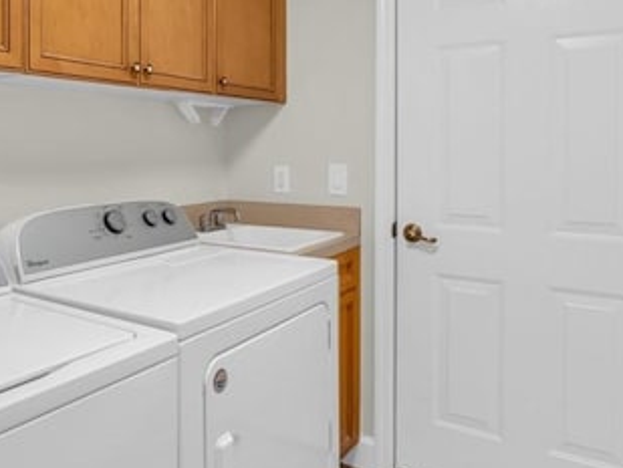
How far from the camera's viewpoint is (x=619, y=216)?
2.11 m

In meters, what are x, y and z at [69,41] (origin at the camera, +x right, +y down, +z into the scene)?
(-0.64, -0.50, 1.46)

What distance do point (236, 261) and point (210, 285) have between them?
1.06 feet

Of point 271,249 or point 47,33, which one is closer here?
point 47,33

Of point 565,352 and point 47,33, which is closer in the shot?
point 47,33

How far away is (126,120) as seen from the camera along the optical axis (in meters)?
2.13

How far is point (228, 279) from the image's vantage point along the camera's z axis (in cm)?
157

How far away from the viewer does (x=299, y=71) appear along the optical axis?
2516 millimetres

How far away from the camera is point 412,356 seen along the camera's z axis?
2.48 m

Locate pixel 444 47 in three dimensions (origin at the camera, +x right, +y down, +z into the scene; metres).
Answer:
(0.48, -0.69, 2.26)

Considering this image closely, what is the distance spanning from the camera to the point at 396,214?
2.43 metres

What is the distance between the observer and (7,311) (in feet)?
4.09

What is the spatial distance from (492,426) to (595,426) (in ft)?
1.06

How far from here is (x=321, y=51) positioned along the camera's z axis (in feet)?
8.10

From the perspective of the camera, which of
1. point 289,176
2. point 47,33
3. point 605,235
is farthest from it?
point 289,176

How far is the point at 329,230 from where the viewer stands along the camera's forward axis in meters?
2.53

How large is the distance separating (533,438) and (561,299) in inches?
19.6

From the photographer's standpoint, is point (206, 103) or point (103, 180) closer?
point (103, 180)

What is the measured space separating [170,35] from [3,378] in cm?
128

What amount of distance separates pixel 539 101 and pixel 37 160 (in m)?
1.68

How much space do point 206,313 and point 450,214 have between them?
1325 millimetres

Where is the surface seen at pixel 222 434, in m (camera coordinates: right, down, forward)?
(-0.20, 0.42, 1.32)

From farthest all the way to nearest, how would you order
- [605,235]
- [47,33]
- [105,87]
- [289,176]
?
[289,176], [605,235], [105,87], [47,33]
